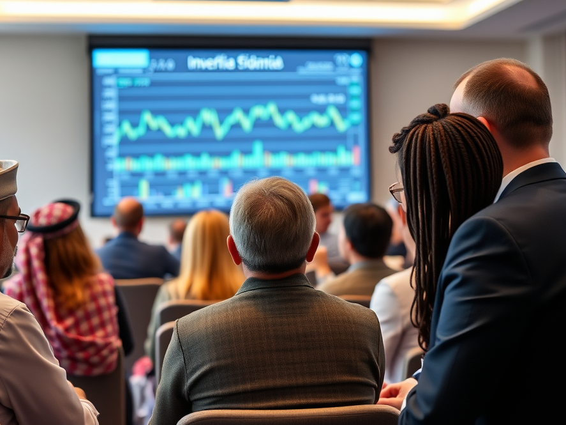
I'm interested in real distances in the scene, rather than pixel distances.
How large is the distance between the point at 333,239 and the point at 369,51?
2.49 metres

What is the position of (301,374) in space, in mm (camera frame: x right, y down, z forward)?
(39, 339, 1319)

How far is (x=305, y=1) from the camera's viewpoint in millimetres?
6387

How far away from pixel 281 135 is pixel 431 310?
18.4 feet

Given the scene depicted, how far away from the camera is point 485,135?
1096 millimetres

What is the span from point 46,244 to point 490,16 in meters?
5.17

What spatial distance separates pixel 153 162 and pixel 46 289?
429 cm

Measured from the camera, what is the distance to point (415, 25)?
651 cm

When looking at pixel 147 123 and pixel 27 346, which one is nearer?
pixel 27 346

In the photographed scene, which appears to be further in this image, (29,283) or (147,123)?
(147,123)

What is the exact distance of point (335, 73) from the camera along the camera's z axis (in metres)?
6.77

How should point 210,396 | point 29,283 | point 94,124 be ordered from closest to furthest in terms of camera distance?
point 210,396, point 29,283, point 94,124

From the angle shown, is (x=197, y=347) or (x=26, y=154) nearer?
(x=197, y=347)

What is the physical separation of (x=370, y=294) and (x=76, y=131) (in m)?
4.73

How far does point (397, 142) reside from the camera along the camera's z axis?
3.93ft

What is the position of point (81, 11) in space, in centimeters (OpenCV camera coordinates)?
(-193, -192, 605)

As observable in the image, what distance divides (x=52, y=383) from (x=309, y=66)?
18.8 ft

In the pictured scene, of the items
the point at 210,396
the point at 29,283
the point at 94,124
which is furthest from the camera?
the point at 94,124

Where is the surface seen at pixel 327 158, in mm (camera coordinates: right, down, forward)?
(469, -578, 6790)

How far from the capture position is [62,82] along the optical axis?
6463 millimetres

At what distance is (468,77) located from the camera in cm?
124

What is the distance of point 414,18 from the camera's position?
21.8 feet

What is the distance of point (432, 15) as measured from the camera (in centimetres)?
668
